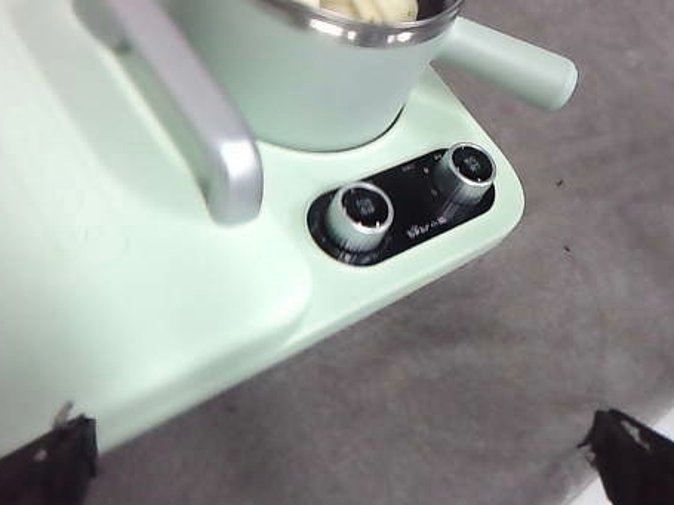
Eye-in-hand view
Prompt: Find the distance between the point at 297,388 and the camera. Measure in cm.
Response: Maybe 36.6 cm.

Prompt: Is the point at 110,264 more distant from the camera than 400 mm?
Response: No

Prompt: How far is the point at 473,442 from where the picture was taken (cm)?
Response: I'd estimate 38.4 cm.

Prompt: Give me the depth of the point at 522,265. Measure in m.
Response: Its depth is about 0.470 m.

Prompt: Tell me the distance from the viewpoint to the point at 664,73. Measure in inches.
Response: It's 26.1 in away.

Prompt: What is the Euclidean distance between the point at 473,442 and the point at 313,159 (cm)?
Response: ~18.7 cm

